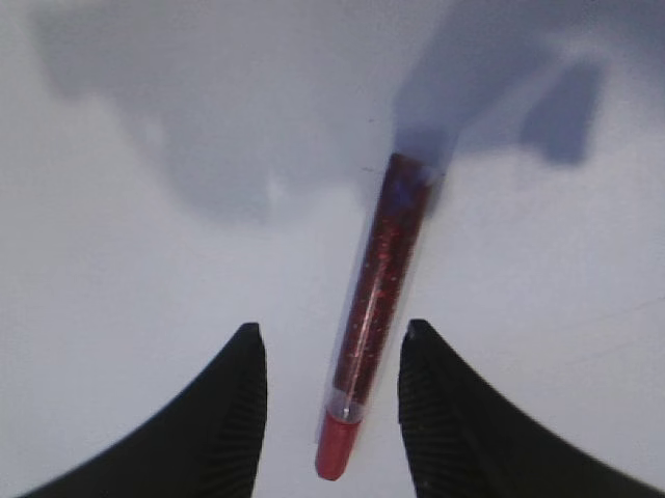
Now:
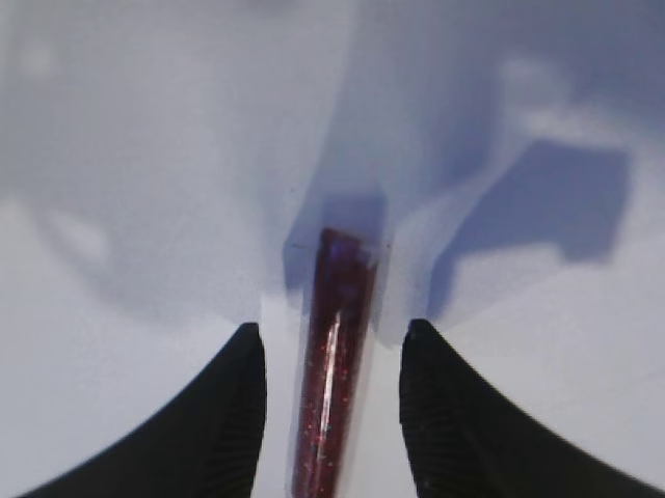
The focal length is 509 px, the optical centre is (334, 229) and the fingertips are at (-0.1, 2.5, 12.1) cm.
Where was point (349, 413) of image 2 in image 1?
[386, 335]
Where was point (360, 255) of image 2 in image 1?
[420, 175]
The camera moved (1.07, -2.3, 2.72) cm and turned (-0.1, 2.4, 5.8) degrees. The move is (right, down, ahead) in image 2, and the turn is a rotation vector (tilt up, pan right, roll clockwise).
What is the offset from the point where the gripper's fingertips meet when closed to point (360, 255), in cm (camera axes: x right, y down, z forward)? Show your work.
Same point in image 1: (420, 175)
Lens distortion: small
Without the rotation = (420, 175) rotated by (0.1, -2.4, -5.8) degrees = (392, 167)
Parallax in y = 167 - 255 = -88 px
Pixels from centre = 167 - 229 = -62 px
Depth = (focal length · move down - pixels from centre · move ahead) / parallax = (509 · (-2.3) - (-62) · 2.72) / (-88) = (-1170.7 - (-168.64)) / (-88) = -1002.06 / (-88) = 11.4 cm
Right of the camera = (x - centre x) · depth / focal length = (360 - 334) · 11.4 / 509 = 0.6 cm
Down from the camera = (y - centre y) · depth / focal length = (255 - 229) · 11.4 / 509 = 0.6 cm
Offset = (right, down, depth) - fingertips = (0.6, 0.6, 11.4) - (-0.1, 2.5, 12.1) = (0.7, -1.9, -0.7) cm
If I closed now, would that point be between the fingertips? no
